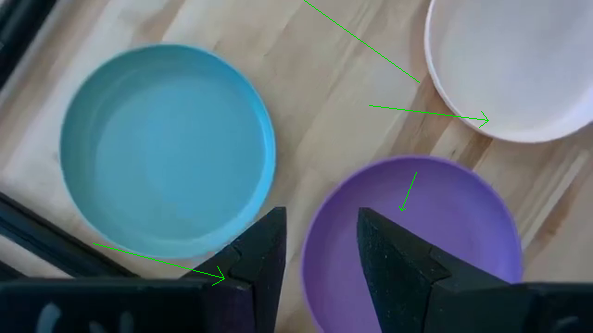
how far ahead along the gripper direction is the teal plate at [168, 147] Around 0.168m.
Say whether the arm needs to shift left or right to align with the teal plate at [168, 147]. Left.
